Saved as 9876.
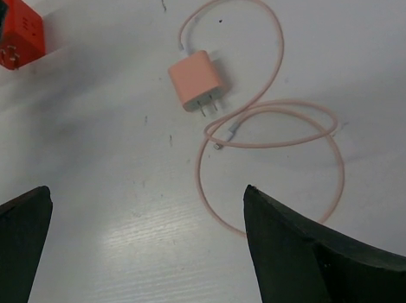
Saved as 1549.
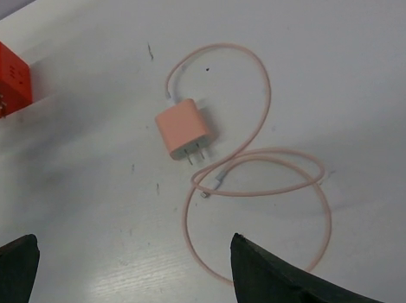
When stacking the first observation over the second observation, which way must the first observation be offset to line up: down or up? down
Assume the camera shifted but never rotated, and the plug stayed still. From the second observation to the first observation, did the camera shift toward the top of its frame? no
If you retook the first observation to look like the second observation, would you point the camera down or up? up
